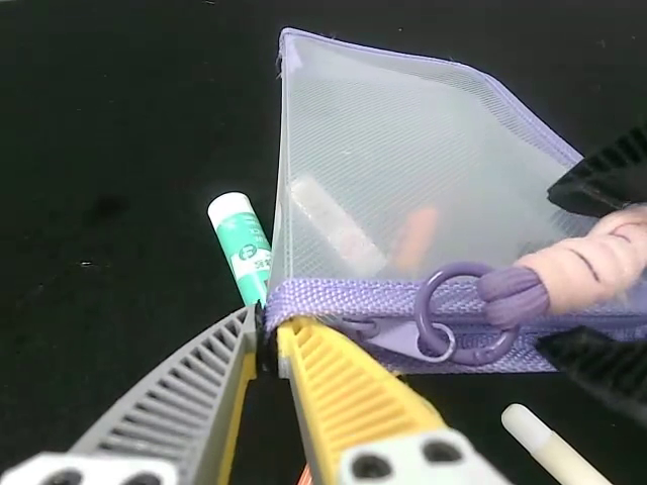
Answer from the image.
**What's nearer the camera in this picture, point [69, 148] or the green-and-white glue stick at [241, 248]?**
green-and-white glue stick at [241, 248]

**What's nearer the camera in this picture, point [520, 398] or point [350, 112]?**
point [520, 398]

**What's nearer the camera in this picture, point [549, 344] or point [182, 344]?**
point [549, 344]

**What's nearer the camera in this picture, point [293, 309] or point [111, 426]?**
point [111, 426]

